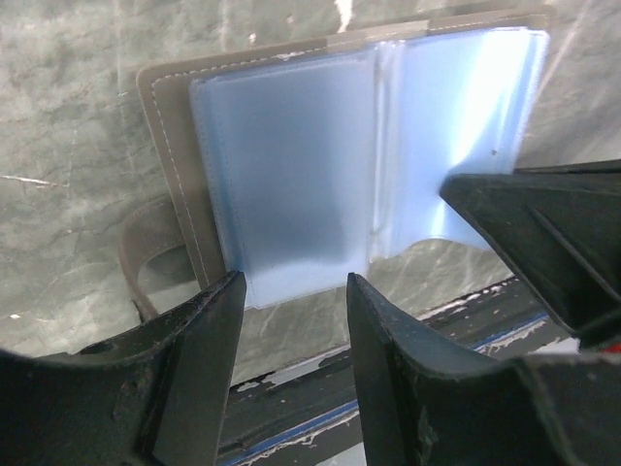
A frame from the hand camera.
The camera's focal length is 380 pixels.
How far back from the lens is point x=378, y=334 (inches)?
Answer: 3.5
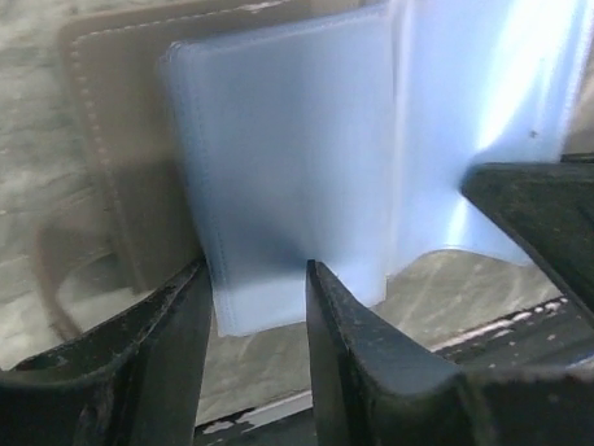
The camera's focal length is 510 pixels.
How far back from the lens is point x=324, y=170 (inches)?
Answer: 5.6
